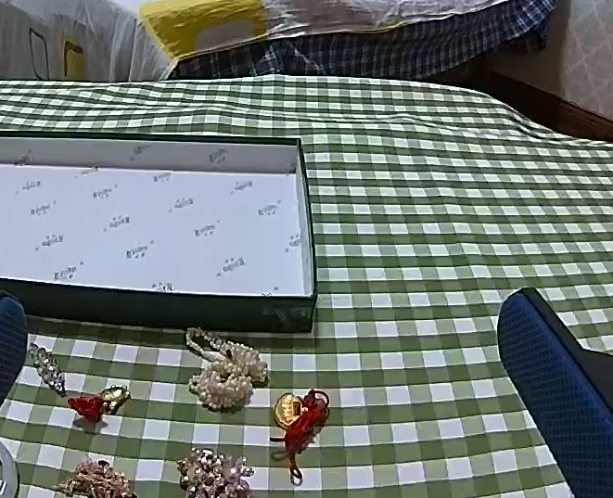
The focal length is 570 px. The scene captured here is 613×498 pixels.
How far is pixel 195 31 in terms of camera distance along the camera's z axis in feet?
2.596

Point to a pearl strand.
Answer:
(227, 369)

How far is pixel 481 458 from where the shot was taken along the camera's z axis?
318mm

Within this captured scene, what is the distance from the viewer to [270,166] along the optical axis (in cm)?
53.9

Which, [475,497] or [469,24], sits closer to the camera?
[475,497]

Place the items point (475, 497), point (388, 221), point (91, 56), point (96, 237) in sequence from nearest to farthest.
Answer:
point (475, 497) < point (96, 237) < point (388, 221) < point (91, 56)

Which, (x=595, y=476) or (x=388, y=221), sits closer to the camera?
(x=595, y=476)

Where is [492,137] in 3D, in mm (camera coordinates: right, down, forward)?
(217, -122, 631)

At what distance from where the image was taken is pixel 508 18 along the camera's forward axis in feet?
4.687

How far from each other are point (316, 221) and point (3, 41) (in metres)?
1.110

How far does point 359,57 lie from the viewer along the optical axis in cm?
107.0

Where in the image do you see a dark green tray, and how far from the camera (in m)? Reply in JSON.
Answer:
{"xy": [306, 225], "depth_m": 0.442}

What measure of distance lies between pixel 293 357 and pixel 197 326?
0.068 m

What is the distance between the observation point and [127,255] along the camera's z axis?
1.427ft

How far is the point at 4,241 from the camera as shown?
43.0 centimetres

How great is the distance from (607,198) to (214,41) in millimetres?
600

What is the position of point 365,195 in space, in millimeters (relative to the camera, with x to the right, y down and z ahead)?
(55, -49, 528)

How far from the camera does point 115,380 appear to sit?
34.4cm

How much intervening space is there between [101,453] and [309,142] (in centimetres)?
38.9
